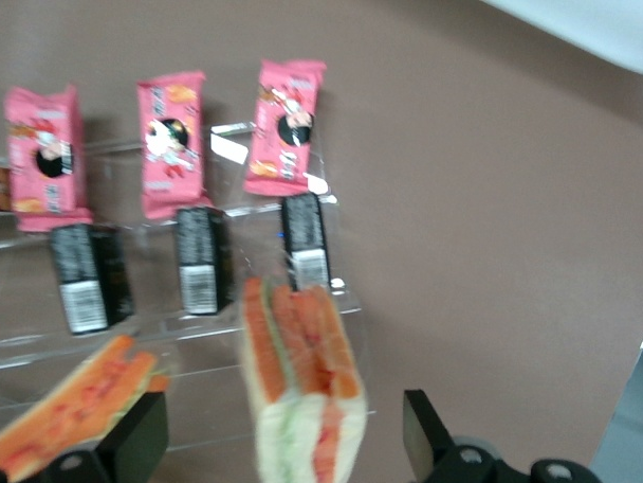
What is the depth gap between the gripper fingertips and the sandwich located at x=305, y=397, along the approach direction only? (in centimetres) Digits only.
0.8
